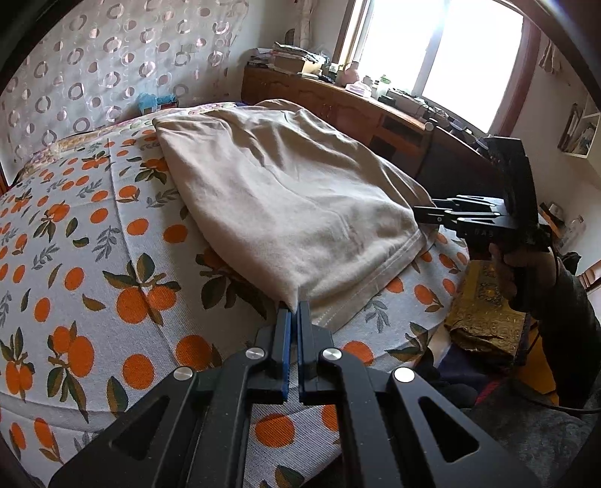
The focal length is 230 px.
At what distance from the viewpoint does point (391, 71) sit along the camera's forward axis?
1257 millimetres

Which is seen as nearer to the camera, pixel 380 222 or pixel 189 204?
pixel 189 204

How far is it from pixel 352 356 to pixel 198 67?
220.1 cm

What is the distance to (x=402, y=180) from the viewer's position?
258mm

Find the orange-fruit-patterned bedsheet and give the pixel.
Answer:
[94,263]

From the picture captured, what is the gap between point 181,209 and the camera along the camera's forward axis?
7.09 inches

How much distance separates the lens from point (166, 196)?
18.6cm

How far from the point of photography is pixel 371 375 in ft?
0.226

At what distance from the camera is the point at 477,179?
545 mm

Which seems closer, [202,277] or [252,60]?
[202,277]

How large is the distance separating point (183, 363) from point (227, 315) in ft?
0.132

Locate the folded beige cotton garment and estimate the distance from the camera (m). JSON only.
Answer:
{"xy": [278, 199], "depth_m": 0.191}

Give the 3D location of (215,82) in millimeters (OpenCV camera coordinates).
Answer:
(-704, -1501, 1557)

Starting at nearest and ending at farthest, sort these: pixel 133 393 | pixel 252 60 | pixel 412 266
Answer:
pixel 133 393
pixel 412 266
pixel 252 60

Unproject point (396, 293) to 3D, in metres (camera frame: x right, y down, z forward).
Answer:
(0.082, 0.033, 0.172)

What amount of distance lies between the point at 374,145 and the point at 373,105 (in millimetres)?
249

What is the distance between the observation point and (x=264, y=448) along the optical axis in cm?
8.4

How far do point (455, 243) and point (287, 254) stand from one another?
242mm

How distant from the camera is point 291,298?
0.124 metres
